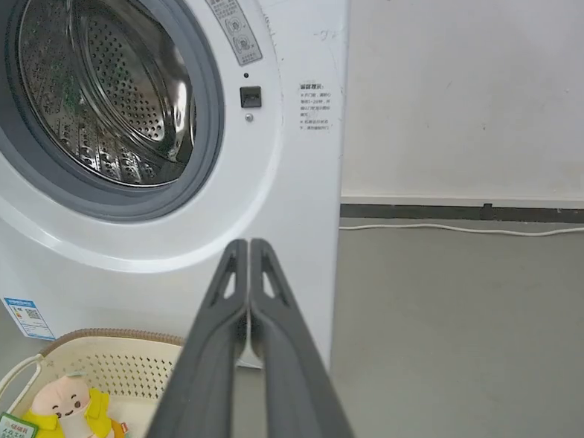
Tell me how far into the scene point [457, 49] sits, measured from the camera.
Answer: About 81.3 centimeters
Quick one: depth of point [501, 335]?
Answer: About 71.9 centimeters
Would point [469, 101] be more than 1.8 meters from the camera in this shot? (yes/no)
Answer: No
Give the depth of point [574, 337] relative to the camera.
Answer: About 70.7 centimeters
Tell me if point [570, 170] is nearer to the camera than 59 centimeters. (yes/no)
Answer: No
